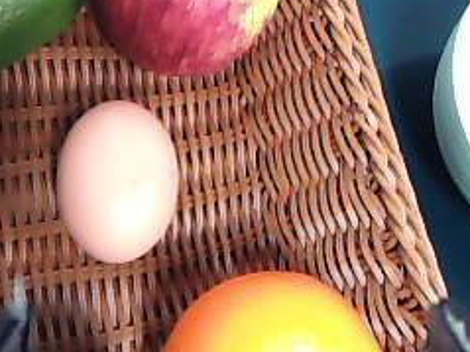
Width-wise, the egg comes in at 4.2 cm.
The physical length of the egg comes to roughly 5.9 cm.
